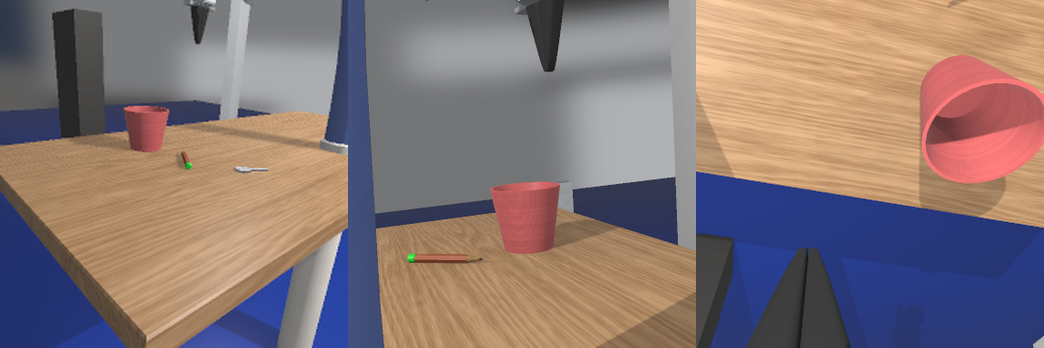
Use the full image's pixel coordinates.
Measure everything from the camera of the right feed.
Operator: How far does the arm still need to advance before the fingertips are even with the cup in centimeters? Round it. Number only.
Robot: 19
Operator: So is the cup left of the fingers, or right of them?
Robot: right
